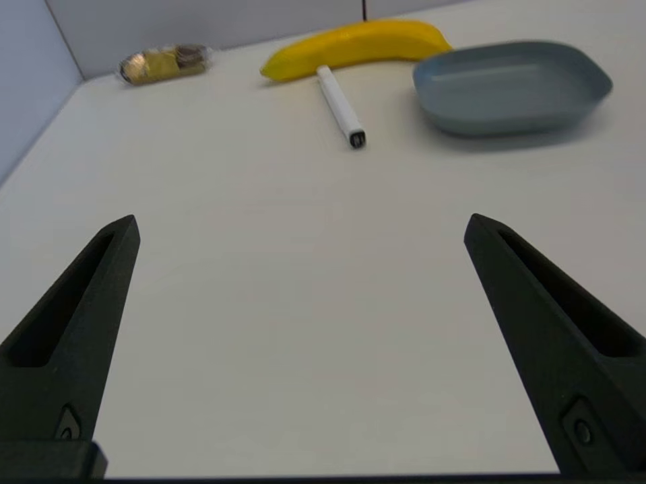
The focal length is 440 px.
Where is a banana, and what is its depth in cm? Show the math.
Pixel: (360, 42)
Edge pixels: (268, 60), (440, 33)
Apparent size = √((440 − 268)² + (60 − 33)²) = 174 px
Actual size ≈ 17.8 cm
Distance = focal length × actual size / apparent size = 440 × 17.8 / 174 = 45.0 cm
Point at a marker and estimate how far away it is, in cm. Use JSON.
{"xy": [341, 110], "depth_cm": 38.9}
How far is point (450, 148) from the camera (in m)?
0.337
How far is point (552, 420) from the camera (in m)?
0.084
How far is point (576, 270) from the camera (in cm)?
23.3
